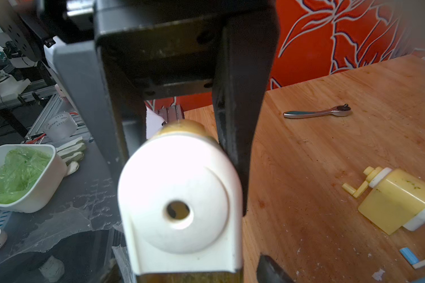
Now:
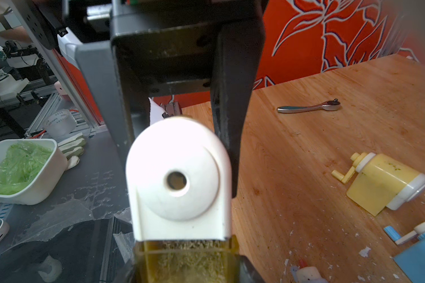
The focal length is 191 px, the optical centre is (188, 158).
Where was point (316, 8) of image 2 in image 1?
[326, 7]
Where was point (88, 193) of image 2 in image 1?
[87, 202]
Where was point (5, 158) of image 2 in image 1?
[3, 164]
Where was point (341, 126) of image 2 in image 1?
[352, 133]
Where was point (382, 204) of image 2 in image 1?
[398, 223]
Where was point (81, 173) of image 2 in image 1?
[81, 179]
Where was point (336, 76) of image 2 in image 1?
[346, 78]
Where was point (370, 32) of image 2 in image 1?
[383, 32]
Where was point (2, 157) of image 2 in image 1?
[1, 163]
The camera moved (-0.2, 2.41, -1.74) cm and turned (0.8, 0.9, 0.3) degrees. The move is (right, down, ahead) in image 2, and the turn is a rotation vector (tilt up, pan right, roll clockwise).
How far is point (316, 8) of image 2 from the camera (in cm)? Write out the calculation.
Match in image 1: (326, 7)
Lens distortion: small, but non-square pixels can throw off triangulation
Estimated depth ≈ 54.1 cm
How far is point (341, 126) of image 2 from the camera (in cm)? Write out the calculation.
Match in image 1: (352, 133)
Lens distortion: small
Corrected for the turn = (352, 133) rotated by (-0.8, -0.9, -0.3) degrees = (346, 135)
Disparity in y = 135 − 126 = 9 px, too small to triangulate
Estimated depth ≈ 46.3 cm
